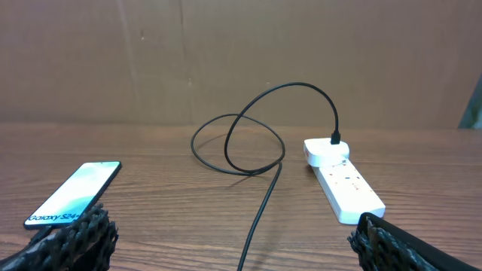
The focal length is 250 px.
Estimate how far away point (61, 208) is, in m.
0.356
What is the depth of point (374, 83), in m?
0.566
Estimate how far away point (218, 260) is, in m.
0.285
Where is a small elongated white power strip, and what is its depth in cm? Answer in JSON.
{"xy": [354, 199], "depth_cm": 33.5}
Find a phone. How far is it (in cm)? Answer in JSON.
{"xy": [77, 194], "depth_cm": 38.4}
